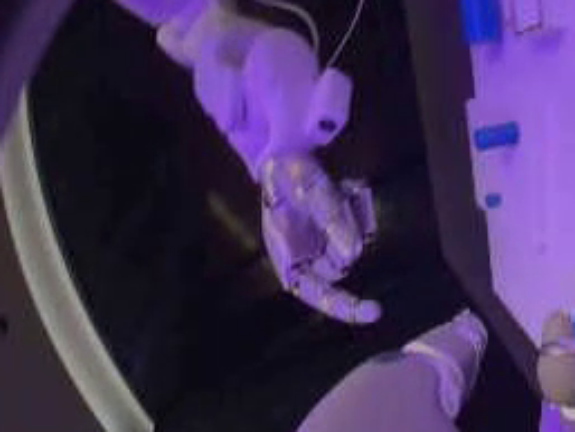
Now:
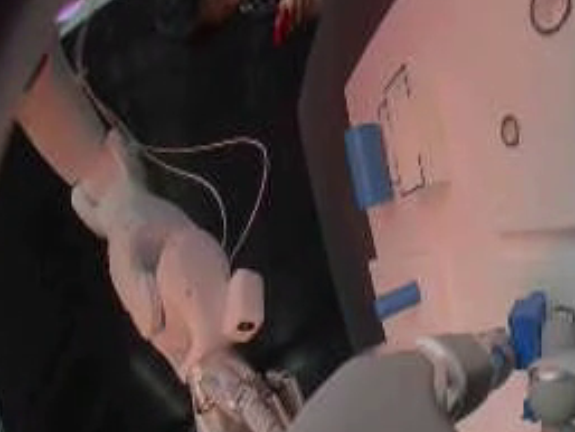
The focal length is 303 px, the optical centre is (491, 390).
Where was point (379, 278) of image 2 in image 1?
[476, 114]
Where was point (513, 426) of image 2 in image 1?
out of view
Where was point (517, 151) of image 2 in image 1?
out of view
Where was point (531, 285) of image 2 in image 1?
out of view
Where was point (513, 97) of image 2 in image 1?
out of view
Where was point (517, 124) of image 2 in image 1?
out of view
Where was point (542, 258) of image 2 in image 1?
out of view
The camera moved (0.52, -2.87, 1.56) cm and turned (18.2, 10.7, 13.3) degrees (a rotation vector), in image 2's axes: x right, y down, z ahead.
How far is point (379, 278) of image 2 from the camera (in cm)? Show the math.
Match in image 1: (476, 114)
Lens distortion: too large to triangulate
Depth by eye ≈ 30.4 cm
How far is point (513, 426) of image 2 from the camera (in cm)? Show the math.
Match in image 1: out of view, so can't triangulate
Depth by eye ≈ 22.6 cm
